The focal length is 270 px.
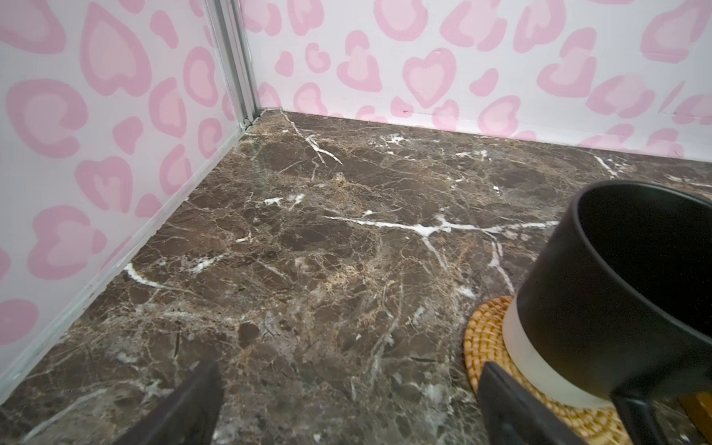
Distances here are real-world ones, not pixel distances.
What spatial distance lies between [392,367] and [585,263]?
4.90 inches

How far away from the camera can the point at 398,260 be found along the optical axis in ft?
0.796

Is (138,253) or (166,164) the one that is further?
(166,164)

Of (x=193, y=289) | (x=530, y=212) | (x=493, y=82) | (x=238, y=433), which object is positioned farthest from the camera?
(x=493, y=82)

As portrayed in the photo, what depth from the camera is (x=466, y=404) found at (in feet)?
0.561

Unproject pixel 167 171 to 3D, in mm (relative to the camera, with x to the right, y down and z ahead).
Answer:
(-246, -63, 341)

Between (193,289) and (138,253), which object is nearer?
(193,289)

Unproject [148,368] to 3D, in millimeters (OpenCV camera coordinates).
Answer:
(-141, 92, 176)

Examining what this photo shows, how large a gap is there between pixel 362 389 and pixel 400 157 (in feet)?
0.854

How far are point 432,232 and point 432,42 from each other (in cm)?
25.9

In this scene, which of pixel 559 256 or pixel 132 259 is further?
pixel 132 259

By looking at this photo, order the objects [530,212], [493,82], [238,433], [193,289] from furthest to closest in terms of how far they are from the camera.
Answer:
[493,82], [530,212], [193,289], [238,433]

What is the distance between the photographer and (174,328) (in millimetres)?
194

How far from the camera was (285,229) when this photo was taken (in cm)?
26.3

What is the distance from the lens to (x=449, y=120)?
0.428m

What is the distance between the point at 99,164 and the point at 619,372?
1.365ft

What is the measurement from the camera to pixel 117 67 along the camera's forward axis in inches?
10.33

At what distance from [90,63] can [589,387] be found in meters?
0.437

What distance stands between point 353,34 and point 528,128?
0.951ft

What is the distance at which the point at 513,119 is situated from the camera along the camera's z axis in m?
0.410

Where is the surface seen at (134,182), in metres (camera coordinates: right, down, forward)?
(-0.254, -0.043, 0.299)

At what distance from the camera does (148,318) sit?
0.198 metres

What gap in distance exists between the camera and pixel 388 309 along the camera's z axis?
0.211m
